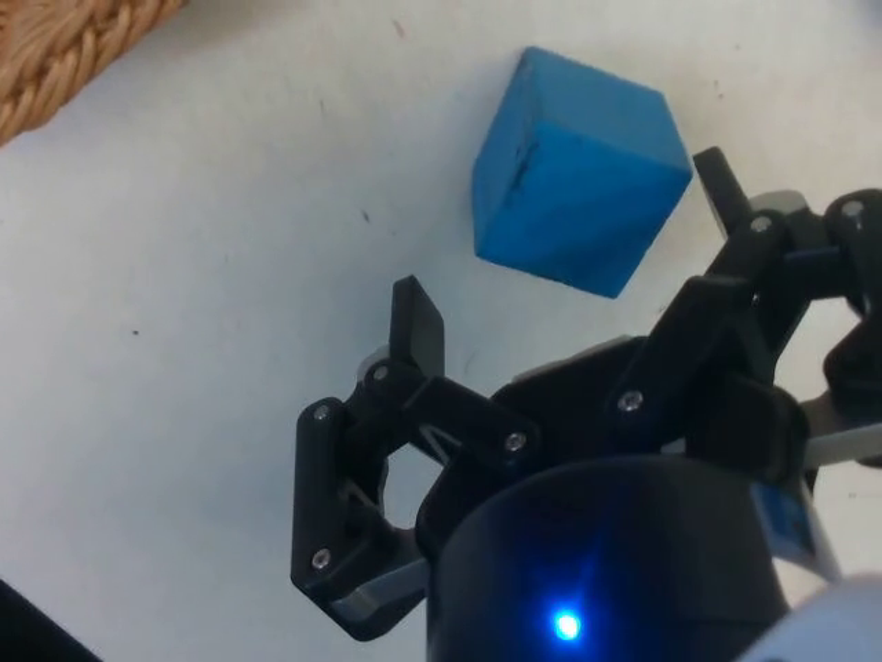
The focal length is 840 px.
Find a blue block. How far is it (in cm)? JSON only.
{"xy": [583, 168], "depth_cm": 23.4}
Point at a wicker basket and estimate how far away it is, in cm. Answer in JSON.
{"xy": [57, 42], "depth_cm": 19.9}
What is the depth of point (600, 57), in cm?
26.4
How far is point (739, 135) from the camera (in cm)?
28.2
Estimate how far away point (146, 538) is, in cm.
44.4
